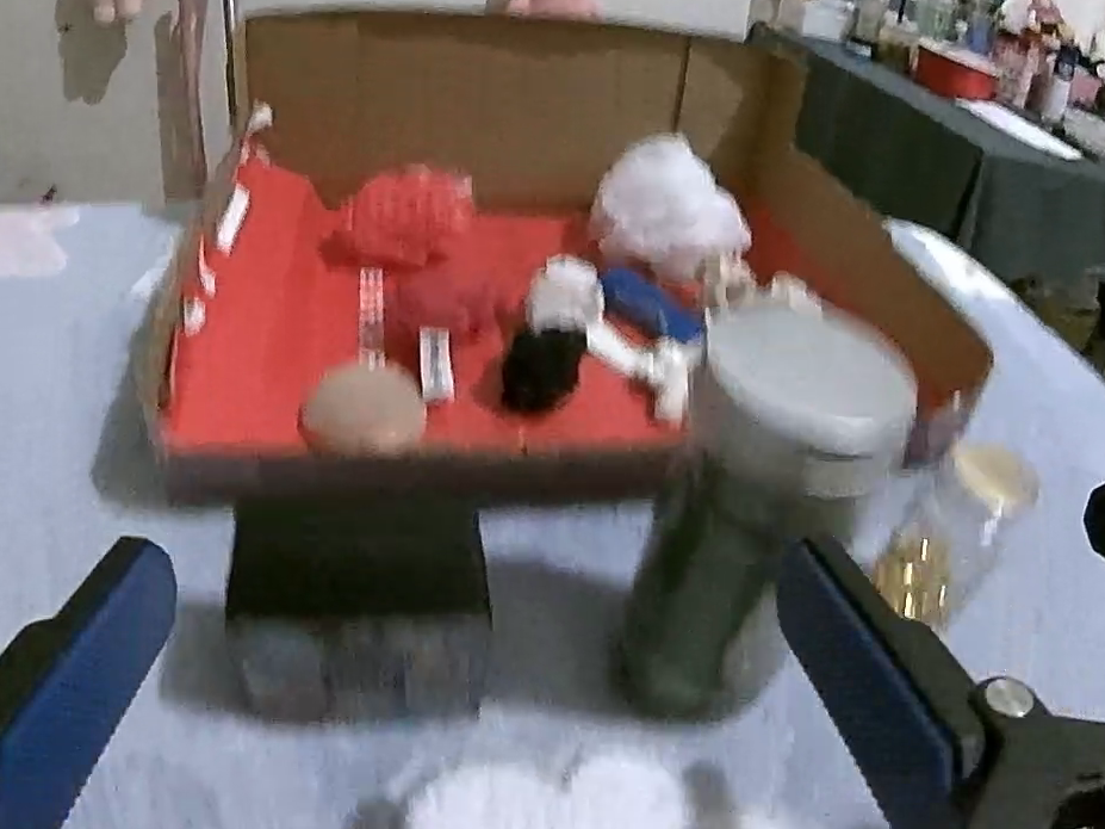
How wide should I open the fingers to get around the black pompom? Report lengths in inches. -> ~1.4 in
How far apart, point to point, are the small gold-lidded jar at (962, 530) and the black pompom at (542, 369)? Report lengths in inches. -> ~7.2 in
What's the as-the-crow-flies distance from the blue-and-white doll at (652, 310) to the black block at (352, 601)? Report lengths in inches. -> ~10.1 in
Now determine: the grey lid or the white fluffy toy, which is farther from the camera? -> The white fluffy toy
